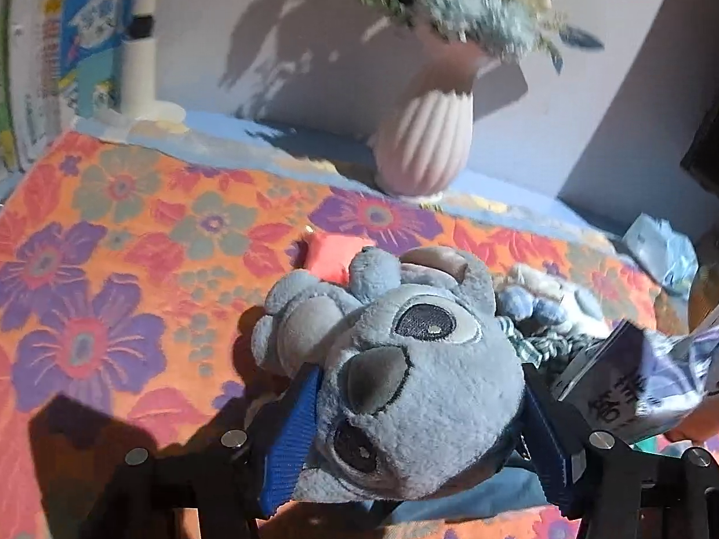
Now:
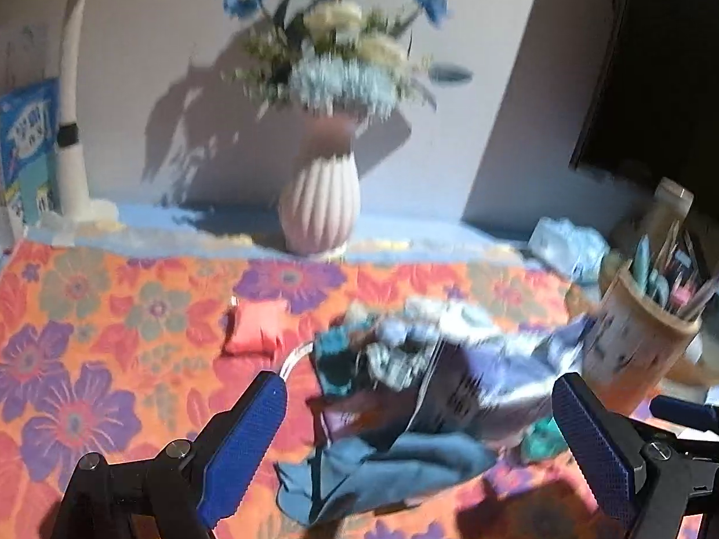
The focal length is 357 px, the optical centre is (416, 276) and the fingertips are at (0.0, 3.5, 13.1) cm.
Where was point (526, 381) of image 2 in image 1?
[674, 392]
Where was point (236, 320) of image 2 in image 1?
[312, 251]
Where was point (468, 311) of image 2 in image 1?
[581, 295]
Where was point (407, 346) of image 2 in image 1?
[530, 322]
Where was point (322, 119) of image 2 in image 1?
[450, 46]
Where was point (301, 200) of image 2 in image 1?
[408, 132]
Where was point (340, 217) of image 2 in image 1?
[447, 159]
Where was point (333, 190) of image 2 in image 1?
[445, 128]
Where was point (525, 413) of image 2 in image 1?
[657, 428]
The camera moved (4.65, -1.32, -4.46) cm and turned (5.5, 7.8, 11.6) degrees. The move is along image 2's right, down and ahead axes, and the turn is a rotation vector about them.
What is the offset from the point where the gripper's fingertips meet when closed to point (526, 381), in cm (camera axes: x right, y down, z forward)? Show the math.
Same point in image 1: (674, 392)
Lens distortion: too large to triangulate
Depth ≈ 17.4 cm
Right of the camera ≈ 5.8 cm
Down from the camera ≈ 5.5 cm
From the fingertips = (right, down, depth) − fingertips = (5.8, 5.5, 17.4) − (0.0, 3.5, 13.1) = (5.8, 2.0, 4.3) cm
Would closing now pinch that exact spot? no
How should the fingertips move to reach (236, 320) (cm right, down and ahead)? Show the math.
Same point in image 1: (312, 251)
Lens distortion: too large to triangulate
Depth ≈ 25.5 cm
Right of the camera ≈ -14.2 cm
Down from the camera ≈ 3.4 cm
From the fingertips = (right, down, depth) − fingertips = (-14.2, 3.4, 25.5) − (0.0, 3.5, 13.1) = (-14.2, -0.1, 12.4) cm
Would closing now pinch that exact spot? no
